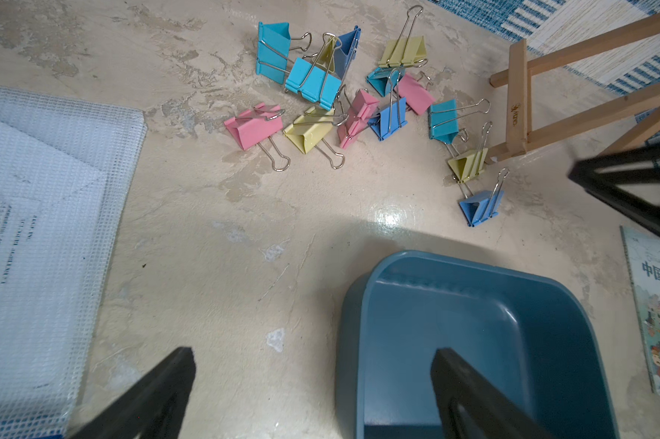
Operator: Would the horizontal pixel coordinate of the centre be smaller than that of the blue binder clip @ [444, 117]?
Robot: Yes.
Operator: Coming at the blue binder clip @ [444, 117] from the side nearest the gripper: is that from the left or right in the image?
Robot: Left.
